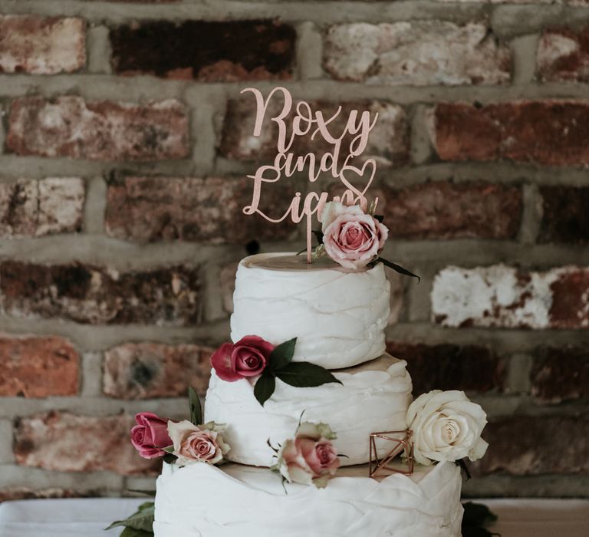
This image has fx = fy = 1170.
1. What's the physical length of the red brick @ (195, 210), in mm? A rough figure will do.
229 mm
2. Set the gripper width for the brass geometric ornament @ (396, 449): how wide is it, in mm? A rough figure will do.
48 mm
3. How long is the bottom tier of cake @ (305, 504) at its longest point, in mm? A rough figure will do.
276 mm
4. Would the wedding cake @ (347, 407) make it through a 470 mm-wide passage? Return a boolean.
true
